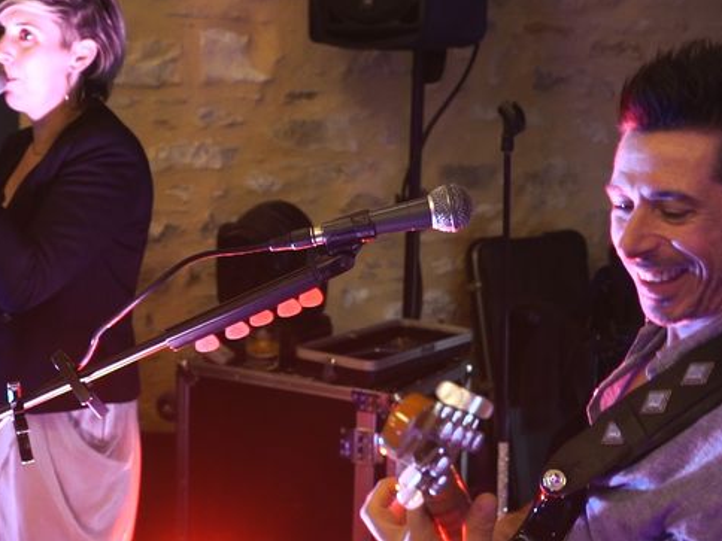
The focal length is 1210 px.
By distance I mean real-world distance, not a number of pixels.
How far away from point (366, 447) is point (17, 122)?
52.6 inches

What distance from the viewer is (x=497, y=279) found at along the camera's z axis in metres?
4.11

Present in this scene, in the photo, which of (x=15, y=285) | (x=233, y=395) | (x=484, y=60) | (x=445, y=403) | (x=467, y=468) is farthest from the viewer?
(x=484, y=60)

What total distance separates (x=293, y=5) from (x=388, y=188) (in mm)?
708

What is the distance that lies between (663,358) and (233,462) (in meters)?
1.69

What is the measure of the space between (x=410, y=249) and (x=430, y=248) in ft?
1.60

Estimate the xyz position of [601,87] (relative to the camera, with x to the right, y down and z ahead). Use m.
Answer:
(0.93, -0.71, 4.68)

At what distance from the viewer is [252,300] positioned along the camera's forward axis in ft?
4.97

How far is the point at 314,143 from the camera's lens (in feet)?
12.7

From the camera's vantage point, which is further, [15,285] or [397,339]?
[397,339]

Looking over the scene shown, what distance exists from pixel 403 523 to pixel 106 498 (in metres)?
0.97

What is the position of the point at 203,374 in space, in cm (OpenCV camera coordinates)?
(-39, 26, 301)

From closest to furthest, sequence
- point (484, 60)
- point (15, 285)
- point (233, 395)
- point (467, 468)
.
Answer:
point (15, 285)
point (233, 395)
point (467, 468)
point (484, 60)

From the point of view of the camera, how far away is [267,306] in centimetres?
152

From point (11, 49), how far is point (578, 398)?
2042 millimetres

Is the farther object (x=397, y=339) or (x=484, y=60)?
(x=484, y=60)

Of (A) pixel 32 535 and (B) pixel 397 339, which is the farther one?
(B) pixel 397 339

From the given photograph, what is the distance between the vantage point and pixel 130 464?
93.0 inches

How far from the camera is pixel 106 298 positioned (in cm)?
225

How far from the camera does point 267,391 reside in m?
2.93

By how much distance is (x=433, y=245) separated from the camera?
167 inches

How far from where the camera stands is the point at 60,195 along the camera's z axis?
2.15m

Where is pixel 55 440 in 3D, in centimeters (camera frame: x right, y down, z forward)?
(-57, 32, 223)
